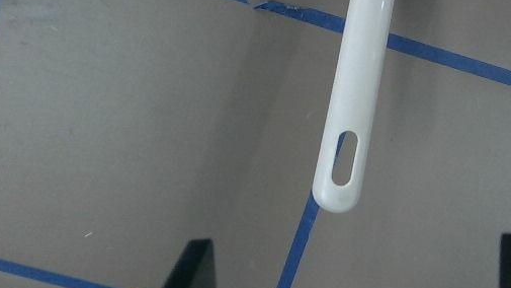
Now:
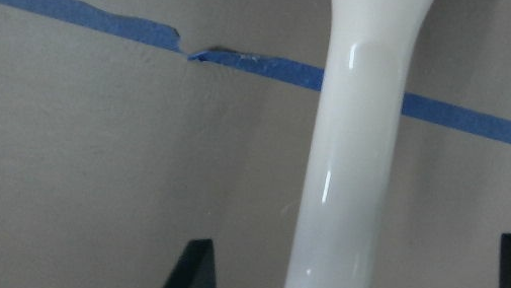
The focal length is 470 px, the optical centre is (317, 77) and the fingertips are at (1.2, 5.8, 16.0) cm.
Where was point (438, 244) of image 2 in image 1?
[408, 140]
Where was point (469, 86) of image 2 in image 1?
[427, 29]
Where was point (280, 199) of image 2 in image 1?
[306, 107]
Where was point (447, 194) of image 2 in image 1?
[414, 103]
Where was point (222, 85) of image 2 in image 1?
[273, 26]
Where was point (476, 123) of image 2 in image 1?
[432, 54]
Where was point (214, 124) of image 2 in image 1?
[266, 52]
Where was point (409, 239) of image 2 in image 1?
[389, 136]
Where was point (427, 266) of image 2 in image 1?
[401, 156]
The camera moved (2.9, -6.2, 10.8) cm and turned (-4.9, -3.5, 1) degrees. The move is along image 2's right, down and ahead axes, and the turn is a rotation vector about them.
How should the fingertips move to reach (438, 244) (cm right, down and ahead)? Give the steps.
Same point in image 1: (408, 140)
Lens distortion: small
Without the rotation = (408, 140) rotated by (4.9, 3.5, -1) degrees = (438, 98)
Parallax in y = 98 - 244 = -146 px
Pixels from centre = 98 - 77 = 21 px
Depth = (focal length · move down - pixels from centre · move ahead) / parallax = (470 · (-6.2) - 21 · 10.8) / (-146) = (-2914 - 226.8) / (-146) = -3140.8 / (-146) = 21.5 cm
Right of the camera = (x - centre x) · depth / focal length = (438 - 317) · 21.5 / 470 = 5.5 cm
Down from the camera = (y - centre y) · depth / focal length = (244 - 77) · 21.5 / 470 = 7.6 cm
From the fingertips = (right, down, depth) - fingertips = (5.5, 7.6, 21.5) - (1.2, 5.8, 16.0) = (4.3, 1.8, 5.5) cm
Between the fingers? no
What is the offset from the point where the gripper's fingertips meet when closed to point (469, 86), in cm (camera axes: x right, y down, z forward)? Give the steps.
Same point in image 1: (427, 29)
Lens distortion: small
Without the rotation = (427, 29) rotated by (4.9, 3.5, -1) degrees = (458, -15)
Parallax in y = -15 - 86 = -101 px
Pixels from centre = -15 - 77 = -92 px
Depth = (focal length · move down - pixels from centre · move ahead) / parallax = (470 · (-6.2) - (-92) · 10.8) / (-101) = (-2914 - (-993.6)) / (-101) = -1920.4 / (-101) = 19.0 cm
Right of the camera = (x - centre x) · depth / focal length = (469 - 317) · 19.0 / 470 = 6.1 cm
Down from the camera = (y - centre y) · depth / focal length = (86 - 77) · 19.0 / 470 = 0.4 cm
From the fingertips = (right, down, depth) - fingertips = (6.1, 0.4, 19.0) - (1.2, 5.8, 16.0) = (4.9, -5.4, 3.0) cm
Between the fingers? no
